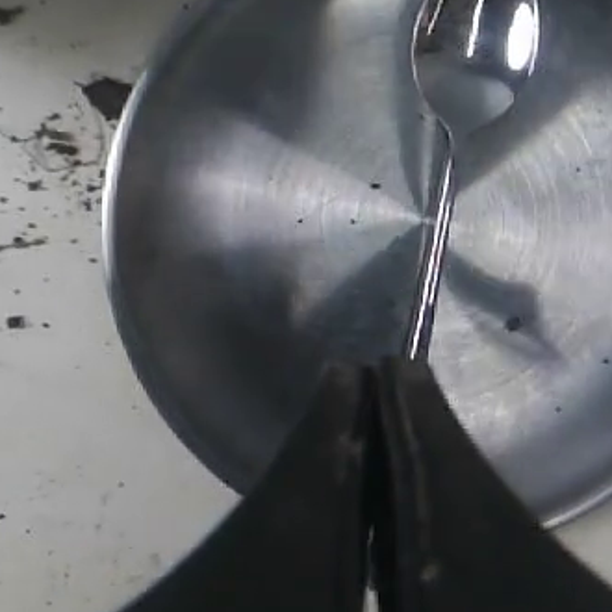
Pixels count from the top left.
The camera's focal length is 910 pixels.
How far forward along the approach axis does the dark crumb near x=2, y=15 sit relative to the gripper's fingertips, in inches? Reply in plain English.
The approach depth from the fingertips to the dark crumb near x=2, y=15 is about 8.0 inches.
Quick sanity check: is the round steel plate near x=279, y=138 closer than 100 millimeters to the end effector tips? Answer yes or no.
No
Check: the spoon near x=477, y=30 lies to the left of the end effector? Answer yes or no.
No
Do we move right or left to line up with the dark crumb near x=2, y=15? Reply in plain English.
To line up with the dark crumb near x=2, y=15, the gripper must shift left.
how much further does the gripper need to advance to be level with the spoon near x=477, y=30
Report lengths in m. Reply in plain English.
Only counting the approach direction, the spoon near x=477, y=30 is forward of the fingertip plane by 0.181 meters.
